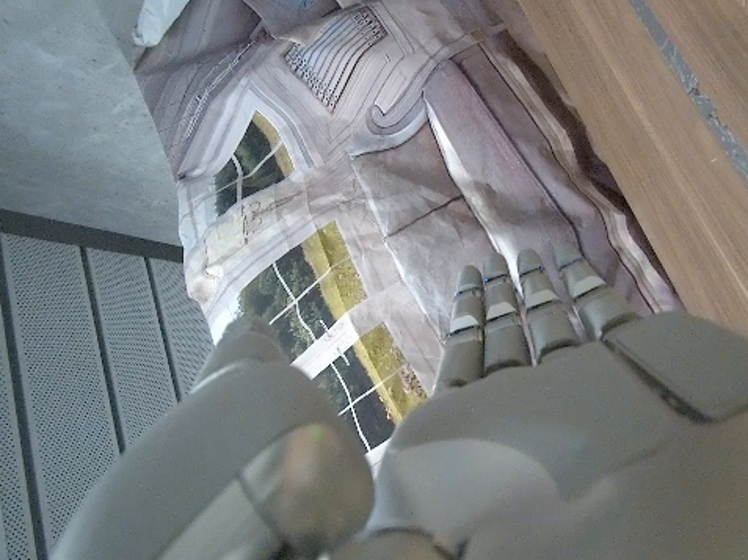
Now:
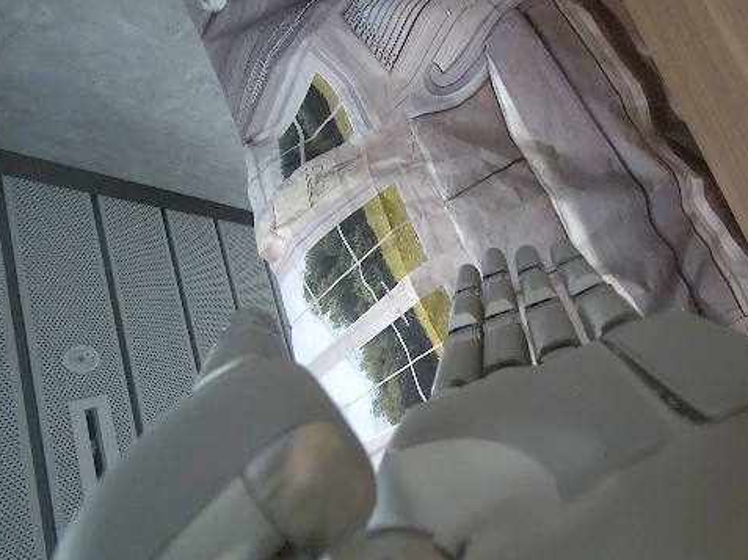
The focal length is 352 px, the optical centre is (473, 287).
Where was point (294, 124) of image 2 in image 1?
[232, 160]
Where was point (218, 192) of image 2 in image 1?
[150, 229]
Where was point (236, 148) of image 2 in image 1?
[170, 183]
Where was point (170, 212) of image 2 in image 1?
[91, 251]
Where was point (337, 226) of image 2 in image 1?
[273, 264]
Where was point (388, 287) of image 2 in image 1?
[326, 326]
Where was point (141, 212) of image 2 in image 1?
[56, 251]
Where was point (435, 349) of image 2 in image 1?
[376, 387]
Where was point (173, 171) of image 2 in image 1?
[97, 207]
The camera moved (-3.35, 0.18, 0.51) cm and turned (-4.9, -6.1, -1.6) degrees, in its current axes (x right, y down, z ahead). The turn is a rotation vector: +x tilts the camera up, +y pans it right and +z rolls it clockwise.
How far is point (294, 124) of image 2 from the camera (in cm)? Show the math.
Same point in image 1: (232, 160)
Lens distortion: small, but non-square pixels can throw off triangulation
Depth by eye ≈ 79.7 cm
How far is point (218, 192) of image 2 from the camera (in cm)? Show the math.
Same point in image 1: (150, 229)
Lens distortion: small
Without the rotation = (150, 229) rotated by (4.9, 6.1, 1.6) degrees = (210, 196)
Parallax in x = 210 - 218 = -8 px, too small to triangulate
Depth by eye ≈ 146.9 cm
